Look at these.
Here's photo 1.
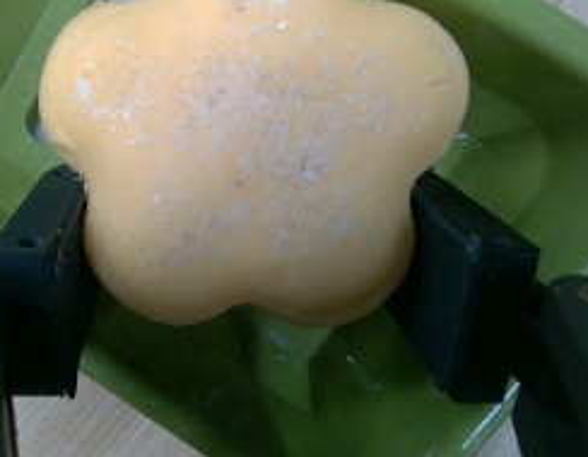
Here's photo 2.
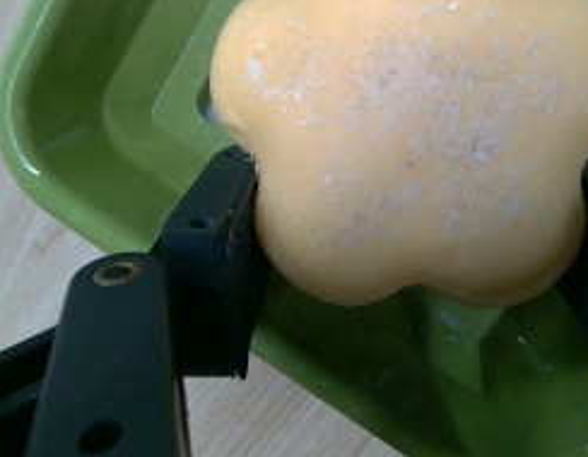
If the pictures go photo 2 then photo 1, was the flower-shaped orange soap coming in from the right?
yes
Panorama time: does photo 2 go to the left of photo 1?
yes
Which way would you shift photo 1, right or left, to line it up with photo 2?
right
